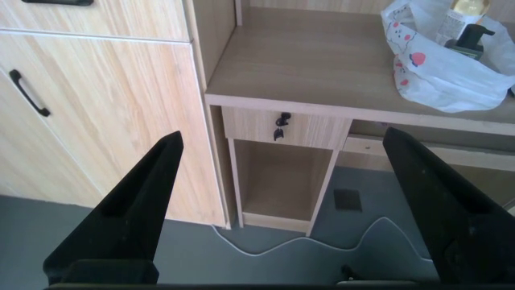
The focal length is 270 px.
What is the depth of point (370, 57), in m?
0.668
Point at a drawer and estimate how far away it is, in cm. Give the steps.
Location: (314, 131)
Endpoints: (224, 122), (346, 134)
Apparent size = √((346 − 224)² + (134 − 122)²) = 123 px
Actual size ≈ 28.8 cm
Distance = focal length × actual size ÷ apparent size = 270 × 28.8 ÷ 123 = 63.2 cm
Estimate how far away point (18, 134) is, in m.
0.747
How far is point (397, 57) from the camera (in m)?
0.590
